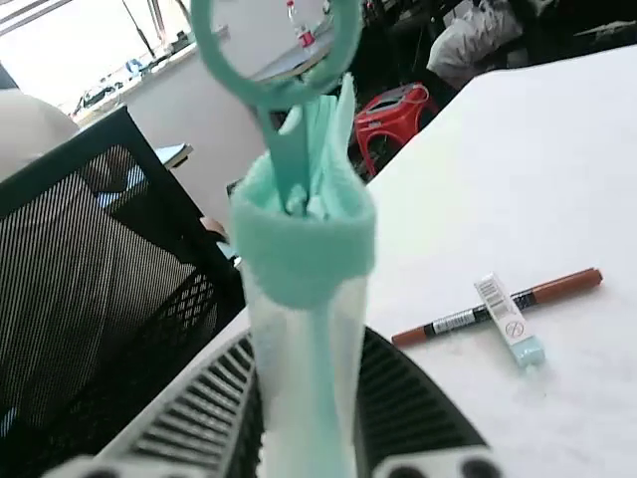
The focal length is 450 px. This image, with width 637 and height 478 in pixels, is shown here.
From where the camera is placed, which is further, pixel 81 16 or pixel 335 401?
pixel 81 16

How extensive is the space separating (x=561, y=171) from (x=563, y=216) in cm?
7.1

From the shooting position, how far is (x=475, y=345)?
0.311 m

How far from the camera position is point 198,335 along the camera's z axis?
0.775 m

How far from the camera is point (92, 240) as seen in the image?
0.639 metres

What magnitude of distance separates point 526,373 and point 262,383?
225mm

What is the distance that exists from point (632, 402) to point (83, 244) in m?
0.639

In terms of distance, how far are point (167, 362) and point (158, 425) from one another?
707 millimetres

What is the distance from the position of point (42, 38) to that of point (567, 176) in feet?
8.601

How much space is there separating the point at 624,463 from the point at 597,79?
468 millimetres

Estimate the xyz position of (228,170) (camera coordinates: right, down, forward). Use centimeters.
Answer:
(-50.3, -38.3, 248.2)

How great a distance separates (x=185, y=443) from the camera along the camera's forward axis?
0.081 metres

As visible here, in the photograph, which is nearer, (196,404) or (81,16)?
(196,404)

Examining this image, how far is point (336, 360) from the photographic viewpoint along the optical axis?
0.100m

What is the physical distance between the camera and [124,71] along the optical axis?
95.58 inches

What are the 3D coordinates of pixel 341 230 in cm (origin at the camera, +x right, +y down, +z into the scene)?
(0.4, -0.2, 8.1)

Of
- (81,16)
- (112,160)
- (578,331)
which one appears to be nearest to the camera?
(578,331)

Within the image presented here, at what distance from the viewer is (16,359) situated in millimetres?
619

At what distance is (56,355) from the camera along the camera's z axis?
0.653 meters

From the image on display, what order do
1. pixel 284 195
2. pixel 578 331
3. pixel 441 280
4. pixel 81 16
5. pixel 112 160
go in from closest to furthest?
pixel 284 195
pixel 578 331
pixel 441 280
pixel 112 160
pixel 81 16

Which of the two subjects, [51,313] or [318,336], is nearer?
[318,336]

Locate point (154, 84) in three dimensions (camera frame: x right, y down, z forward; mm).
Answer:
(-824, -781, 2260)

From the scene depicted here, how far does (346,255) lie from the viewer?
0.084m
